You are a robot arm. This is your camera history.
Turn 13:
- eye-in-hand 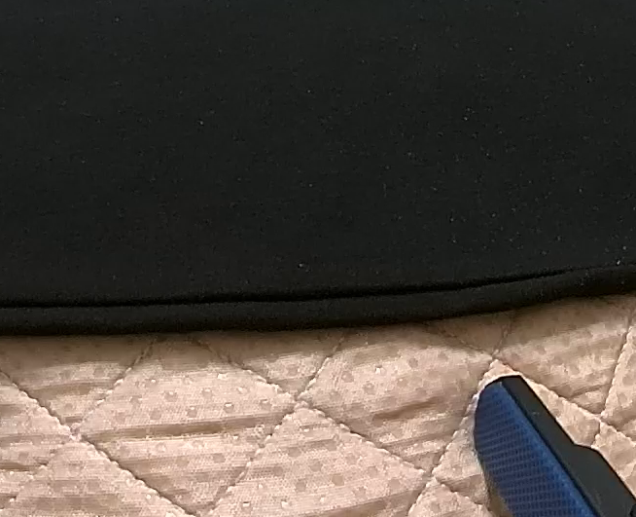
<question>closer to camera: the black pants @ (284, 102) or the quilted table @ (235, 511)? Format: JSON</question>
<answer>{"result": "quilted table"}</answer>
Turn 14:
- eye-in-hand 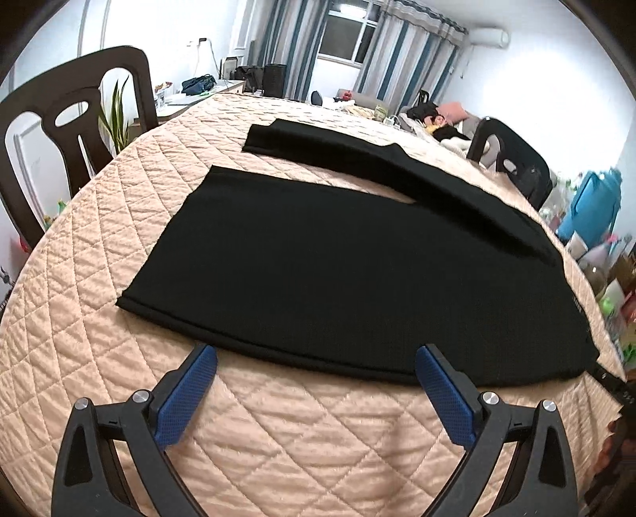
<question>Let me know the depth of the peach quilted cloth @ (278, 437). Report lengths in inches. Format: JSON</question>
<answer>{"result_in": 3.8}</answer>
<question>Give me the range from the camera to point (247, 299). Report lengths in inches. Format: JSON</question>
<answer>{"result_in": 5.4}</answer>
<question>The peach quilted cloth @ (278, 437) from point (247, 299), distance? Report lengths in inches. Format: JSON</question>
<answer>{"result_in": 3.1}</answer>
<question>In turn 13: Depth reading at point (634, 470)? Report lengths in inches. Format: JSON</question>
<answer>{"result_in": 4.5}</answer>
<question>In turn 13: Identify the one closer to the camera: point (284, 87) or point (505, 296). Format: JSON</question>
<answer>{"result": "point (505, 296)"}</answer>
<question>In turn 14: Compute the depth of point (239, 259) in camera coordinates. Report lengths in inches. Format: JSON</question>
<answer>{"result_in": 6.0}</answer>
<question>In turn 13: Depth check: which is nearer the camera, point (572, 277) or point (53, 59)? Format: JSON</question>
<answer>{"result": "point (572, 277)"}</answer>
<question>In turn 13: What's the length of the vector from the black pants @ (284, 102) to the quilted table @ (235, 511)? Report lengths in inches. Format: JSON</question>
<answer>{"result_in": 4.0}</answer>
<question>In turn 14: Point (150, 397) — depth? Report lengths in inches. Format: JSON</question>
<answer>{"result_in": 2.5}</answer>
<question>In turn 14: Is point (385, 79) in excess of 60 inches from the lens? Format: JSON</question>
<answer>{"result": true}</answer>
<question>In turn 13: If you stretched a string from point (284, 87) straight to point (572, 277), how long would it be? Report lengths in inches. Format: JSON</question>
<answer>{"result_in": 3.5}</answer>
